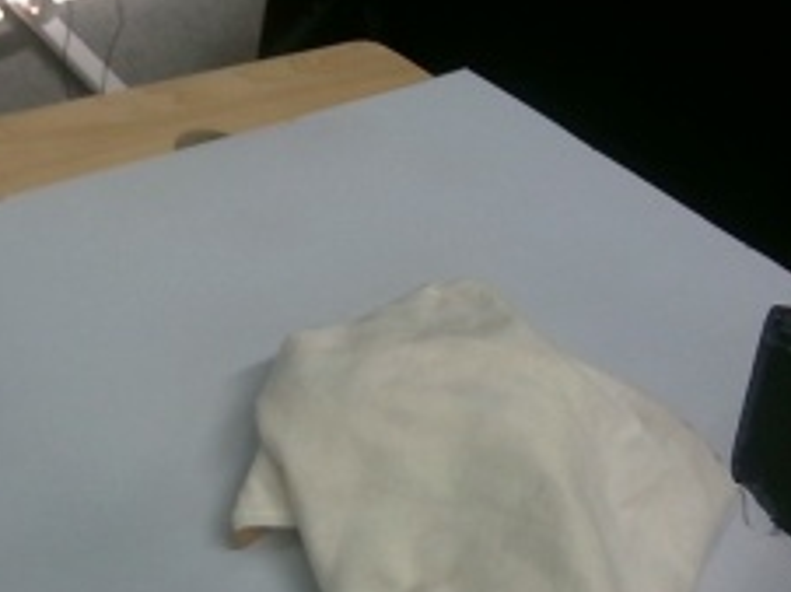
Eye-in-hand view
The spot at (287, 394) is 32mm above the work surface.
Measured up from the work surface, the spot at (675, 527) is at 18mm.
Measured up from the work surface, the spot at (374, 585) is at 18mm.
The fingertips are 170mm off the work surface.
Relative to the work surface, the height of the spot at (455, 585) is 27mm.
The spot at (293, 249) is 0mm above the work surface.
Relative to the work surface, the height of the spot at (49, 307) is 0mm.
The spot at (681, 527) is 17mm above the work surface.
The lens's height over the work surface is 250mm.
